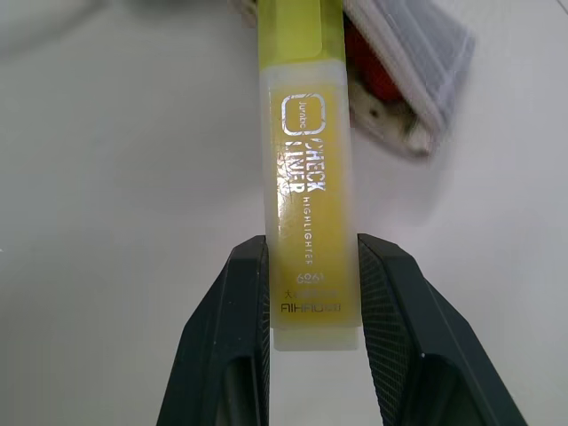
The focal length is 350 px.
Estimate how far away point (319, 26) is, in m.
0.10
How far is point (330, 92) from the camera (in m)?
0.09
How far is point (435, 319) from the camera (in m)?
0.06
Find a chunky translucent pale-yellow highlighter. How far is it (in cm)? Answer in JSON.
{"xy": [306, 177], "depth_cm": 9.1}
